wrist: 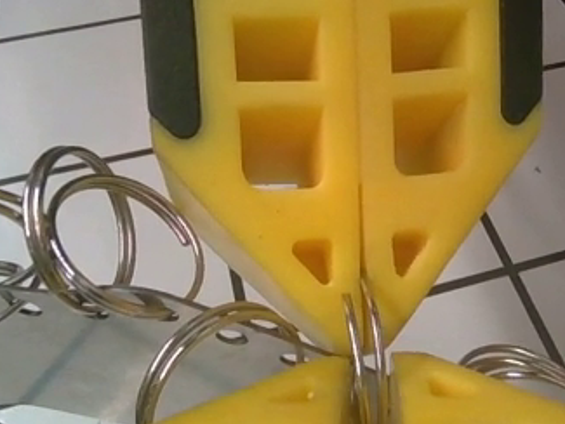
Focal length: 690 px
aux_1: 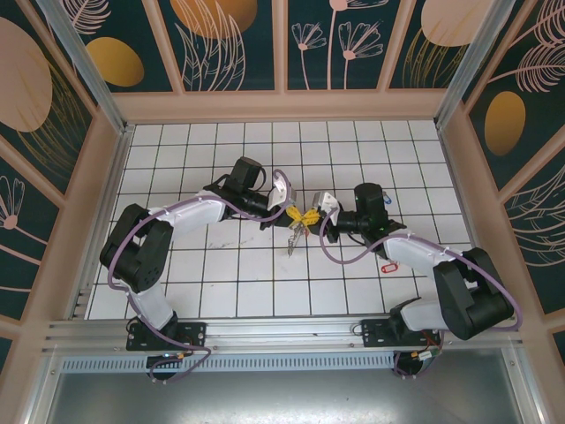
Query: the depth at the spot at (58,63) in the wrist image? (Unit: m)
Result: 0.348 meters
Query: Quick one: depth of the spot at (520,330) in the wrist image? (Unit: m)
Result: 0.240 meters
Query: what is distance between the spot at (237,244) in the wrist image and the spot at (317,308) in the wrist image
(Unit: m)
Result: 0.013 meters
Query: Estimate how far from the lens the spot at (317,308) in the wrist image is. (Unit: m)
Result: 0.090 meters
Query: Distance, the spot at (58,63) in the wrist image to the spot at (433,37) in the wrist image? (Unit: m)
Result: 0.293 meters
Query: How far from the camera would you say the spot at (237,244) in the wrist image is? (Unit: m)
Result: 0.088 meters
